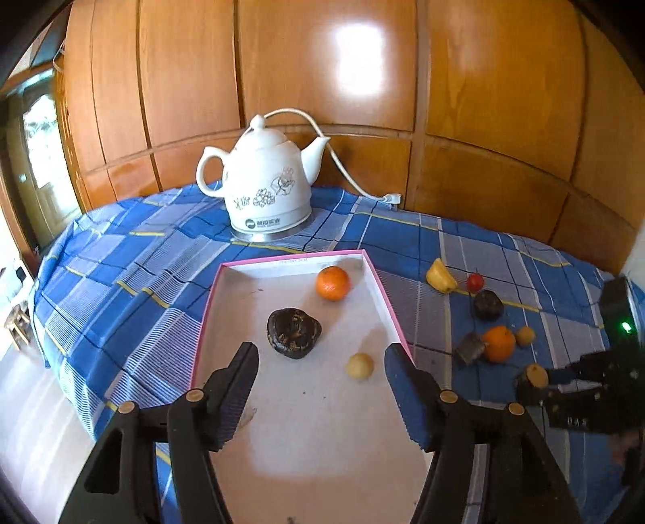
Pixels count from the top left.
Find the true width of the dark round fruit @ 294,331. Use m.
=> That'd be about 0.05 m.
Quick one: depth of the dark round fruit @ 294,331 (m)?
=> 0.22 m, roughly.
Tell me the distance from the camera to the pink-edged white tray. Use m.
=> Estimated at 0.16 m.
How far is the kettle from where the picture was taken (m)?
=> 0.33 m from the camera.
